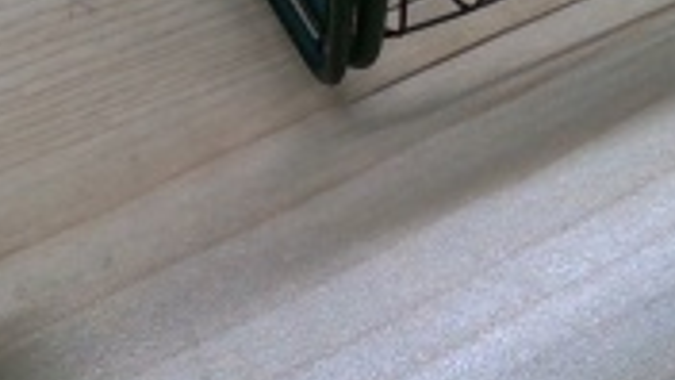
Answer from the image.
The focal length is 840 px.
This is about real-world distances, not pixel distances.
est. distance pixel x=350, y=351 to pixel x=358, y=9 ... 0.041 m
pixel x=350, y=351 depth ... 0.102 m
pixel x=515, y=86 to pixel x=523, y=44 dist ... 0.008 m
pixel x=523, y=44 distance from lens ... 0.127 m
